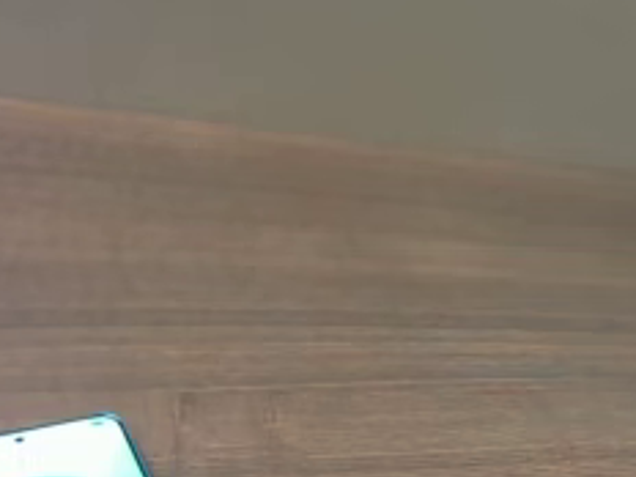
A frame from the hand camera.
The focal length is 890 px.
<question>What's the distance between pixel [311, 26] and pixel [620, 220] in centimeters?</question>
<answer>25.4 centimeters</answer>
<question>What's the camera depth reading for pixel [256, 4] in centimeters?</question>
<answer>58.8 centimeters</answer>
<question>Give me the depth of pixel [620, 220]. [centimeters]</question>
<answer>62.2 centimeters</answer>
